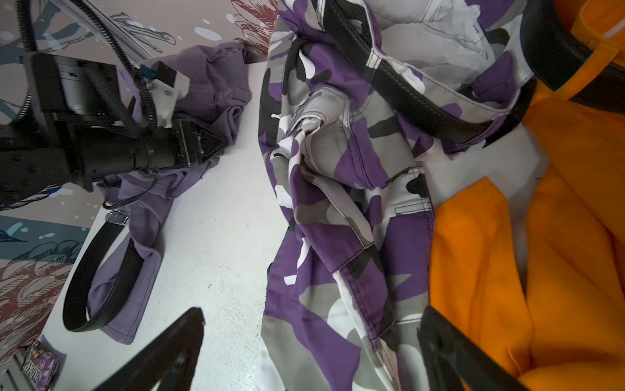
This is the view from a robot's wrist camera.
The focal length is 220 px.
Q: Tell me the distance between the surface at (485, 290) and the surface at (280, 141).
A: 27.5 centimeters
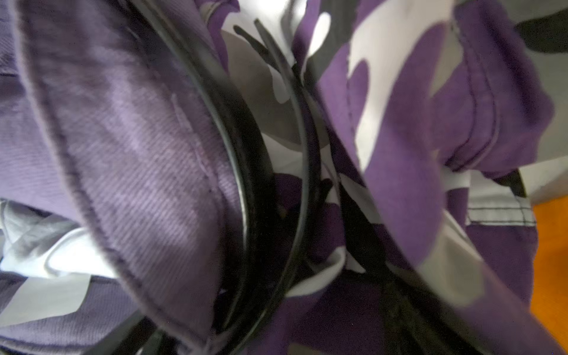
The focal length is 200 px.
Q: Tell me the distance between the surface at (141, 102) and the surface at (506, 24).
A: 14.7 centimeters
